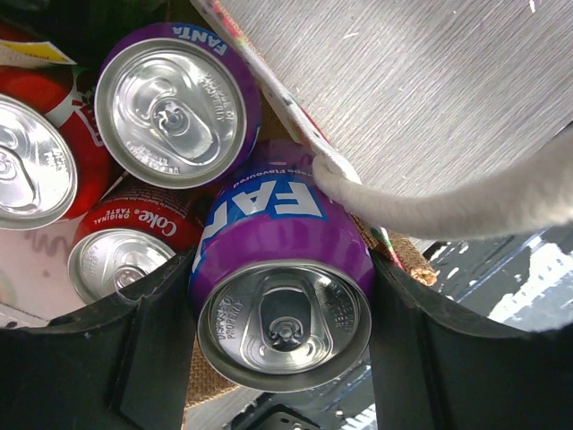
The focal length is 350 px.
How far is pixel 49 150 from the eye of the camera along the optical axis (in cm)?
12.9

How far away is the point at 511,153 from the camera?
0.280 m

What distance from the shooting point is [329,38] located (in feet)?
0.746

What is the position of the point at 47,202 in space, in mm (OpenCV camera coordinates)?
(-94, -5, 137)

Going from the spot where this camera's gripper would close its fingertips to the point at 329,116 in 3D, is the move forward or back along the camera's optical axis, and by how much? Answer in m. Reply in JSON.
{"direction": "forward", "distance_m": 0.101}

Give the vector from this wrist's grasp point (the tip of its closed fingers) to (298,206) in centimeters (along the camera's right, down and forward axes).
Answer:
(0.6, -2.0, -3.7)

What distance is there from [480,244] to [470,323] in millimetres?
280

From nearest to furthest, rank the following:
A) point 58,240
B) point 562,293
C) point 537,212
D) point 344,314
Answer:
point 537,212 → point 344,314 → point 58,240 → point 562,293

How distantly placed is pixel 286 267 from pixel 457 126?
0.742 ft

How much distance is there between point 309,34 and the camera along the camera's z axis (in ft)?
0.739

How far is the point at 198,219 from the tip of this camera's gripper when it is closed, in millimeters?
44

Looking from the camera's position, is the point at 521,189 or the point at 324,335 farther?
the point at 324,335

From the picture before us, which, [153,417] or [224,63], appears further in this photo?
[224,63]

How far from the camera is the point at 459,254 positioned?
320 millimetres

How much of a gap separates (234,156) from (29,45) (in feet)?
0.249

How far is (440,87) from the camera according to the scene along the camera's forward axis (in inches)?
9.84

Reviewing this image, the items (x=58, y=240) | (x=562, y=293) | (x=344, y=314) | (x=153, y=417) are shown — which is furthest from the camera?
(x=562, y=293)

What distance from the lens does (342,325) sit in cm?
11.3

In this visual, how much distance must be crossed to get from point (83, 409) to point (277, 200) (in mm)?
75

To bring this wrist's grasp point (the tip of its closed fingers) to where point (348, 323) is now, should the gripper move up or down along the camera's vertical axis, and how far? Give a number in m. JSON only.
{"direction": "down", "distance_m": 0.018}

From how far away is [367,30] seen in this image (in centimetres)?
22.8

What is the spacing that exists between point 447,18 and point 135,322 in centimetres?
25.9

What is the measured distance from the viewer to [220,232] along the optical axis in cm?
11.1

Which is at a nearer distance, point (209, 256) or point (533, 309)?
point (209, 256)

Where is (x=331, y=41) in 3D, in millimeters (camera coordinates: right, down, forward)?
(30, -115, 229)

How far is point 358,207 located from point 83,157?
0.107m

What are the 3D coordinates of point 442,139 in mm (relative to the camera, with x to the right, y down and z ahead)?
(120, -59, 268)
